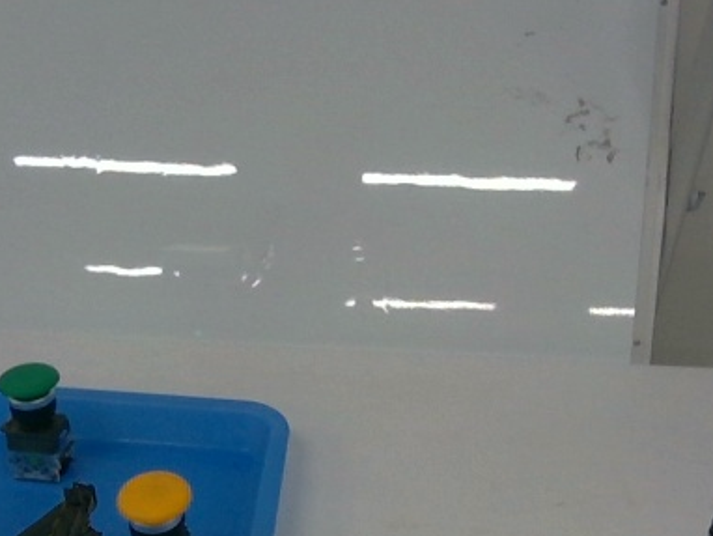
Operator: When pixel columns are numbered from the right, which object has the smaller column index, the yellow button at pixel (155, 497) or the green button at pixel (27, 381)?
Robot: the yellow button
Operator: After turning this image 90 degrees to the left, is the yellow button at pixel (155, 497) in the top or bottom half?
Robot: bottom
